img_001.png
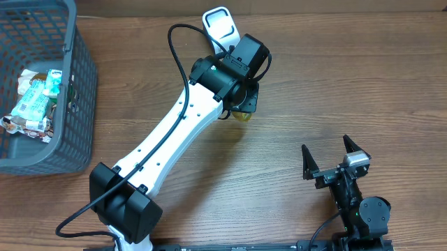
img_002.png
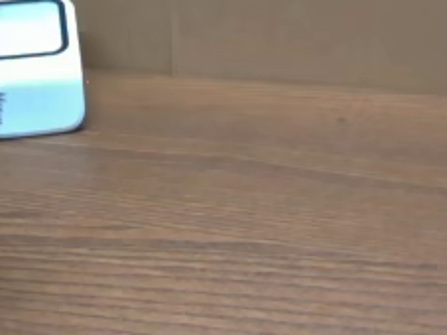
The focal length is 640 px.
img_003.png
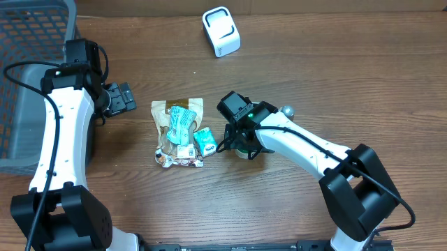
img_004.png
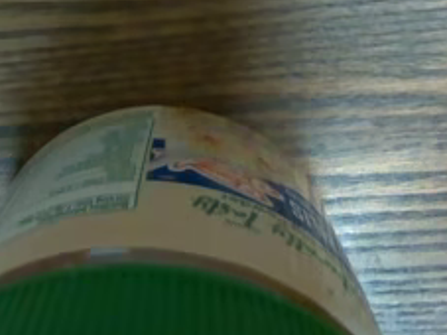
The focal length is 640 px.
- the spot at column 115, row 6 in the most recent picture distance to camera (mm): 116
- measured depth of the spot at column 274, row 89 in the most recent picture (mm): 123
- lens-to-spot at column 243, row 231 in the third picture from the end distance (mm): 427
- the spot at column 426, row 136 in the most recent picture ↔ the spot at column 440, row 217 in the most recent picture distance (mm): 18
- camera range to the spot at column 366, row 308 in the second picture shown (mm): 370
